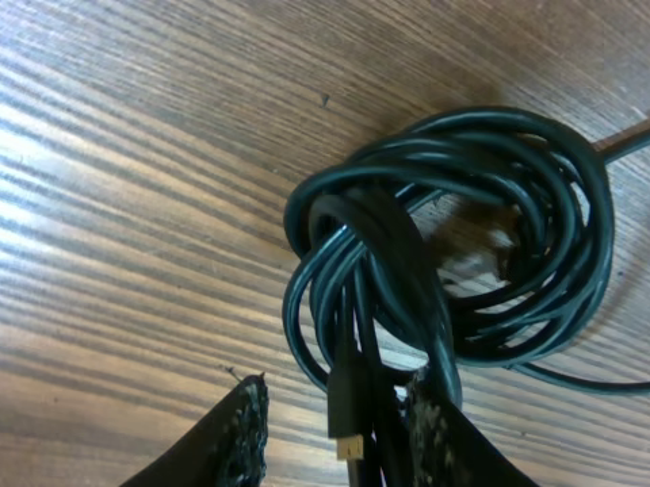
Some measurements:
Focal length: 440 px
How much further from the camera does pixel (494, 424) appear to be than pixel (125, 204), in centimeters?
Answer: 8.0 cm
Give me the depth of pixel (136, 223). In centimeters, please.
Answer: 14.8 cm
Pixel (136, 223) is how far from pixel (539, 448), in centimeters?
Answer: 24.1 cm
Measure the straight-line distance from pixel (442, 433) to pixel (494, 424). In centimeters, please.
Answer: 18.3 cm
Distance between pixel (282, 264) and pixel (520, 66) please
In centimeters, please.
Answer: 10.6 cm
Could you estimate how far pixel (282, 264) is from the camera, in centimeters?
Answer: 16.3 cm
